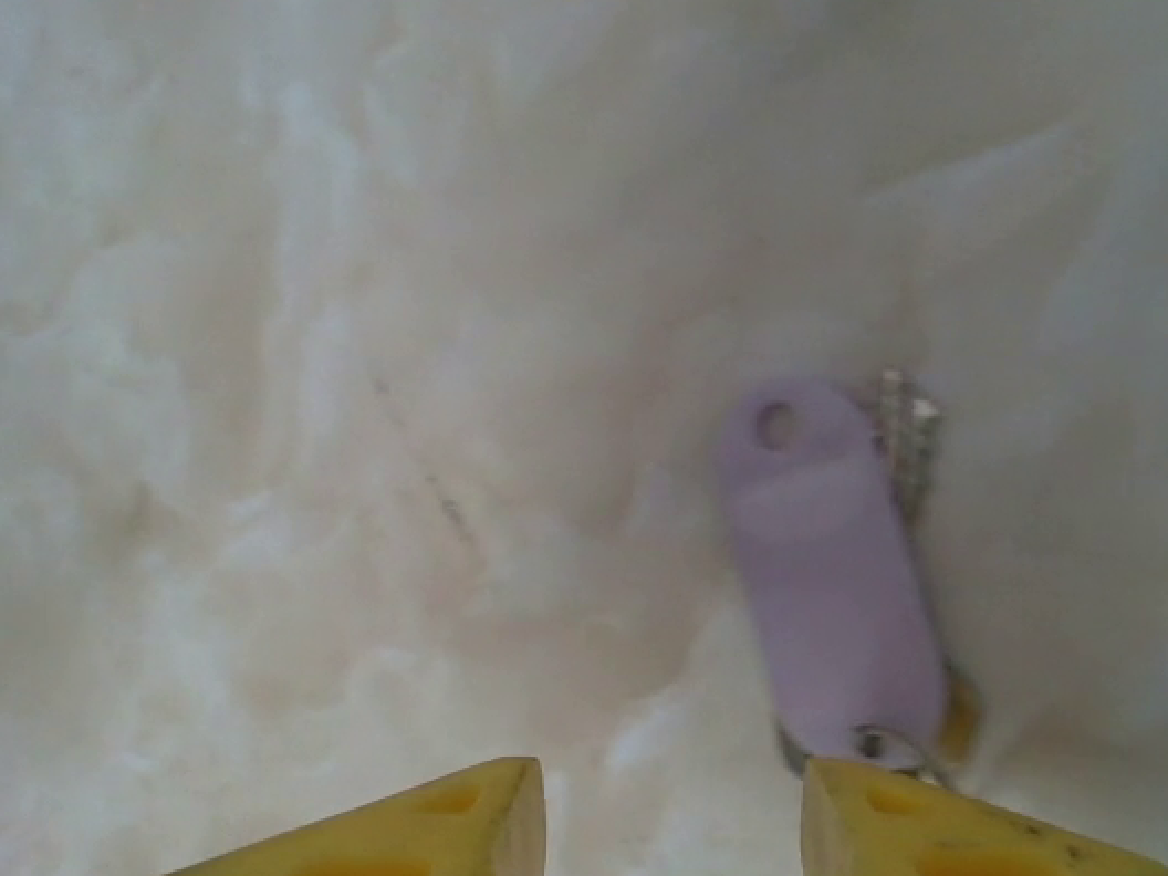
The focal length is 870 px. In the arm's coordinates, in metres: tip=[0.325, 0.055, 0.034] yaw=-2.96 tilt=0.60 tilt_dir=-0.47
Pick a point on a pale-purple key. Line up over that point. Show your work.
Pale-purple key: pixel (817, 538)
Where the gripper would land: (763, 722)
Gap right in the image ≈ 0.008 m
Gap up in the image ≈ 0.026 m
Image right, in the arm's axes = (cos(yaw), sin(yaw)) = (cos(-2.96), sin(-2.96)) = (-0.984, -0.181)
Image up, in the arm's axes = (-sin(yaw), cos(yaw)) = (0.181, -0.984)
Move = gap right * image right + gap up * image up = 0.008 * (-0.984, -0.181) + 0.026 * (0.181, -0.984) = (-0.003, -0.027) m
Goal = tip + move = (0.325, 0.055) + (-0.003, -0.027) = (0.322, 0.028) m
Length of the move = sqrt((-0.003)^2 + (-0.027)^2) = 0.027 m
Lined up before the move (within 0.02 m)? 0.027 >= 0.02, so no
